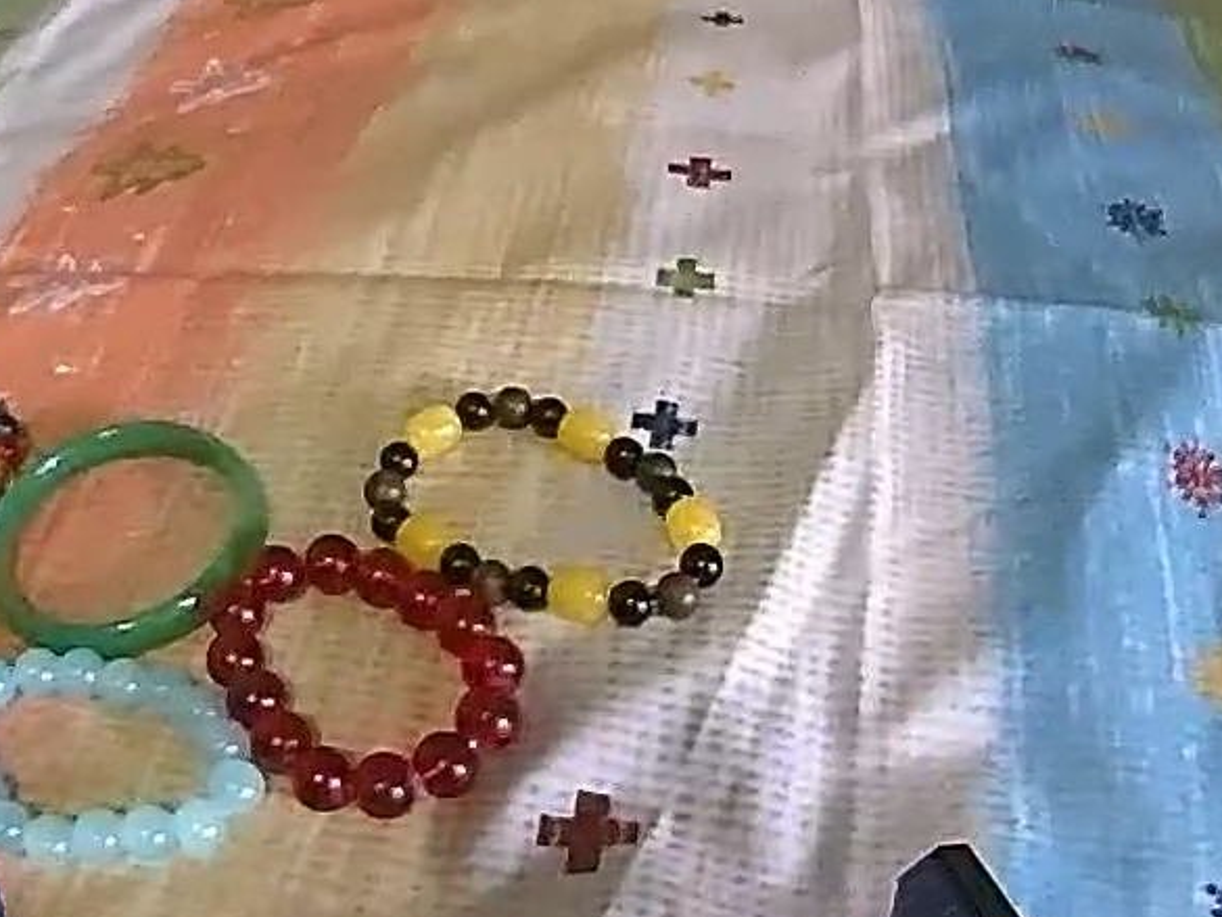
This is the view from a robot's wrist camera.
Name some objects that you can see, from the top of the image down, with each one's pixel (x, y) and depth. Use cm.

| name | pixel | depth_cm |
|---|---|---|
| multicolored bead bracelet | [577, 594] | 27.7 |
| red bead bracelet | [385, 786] | 25.2 |

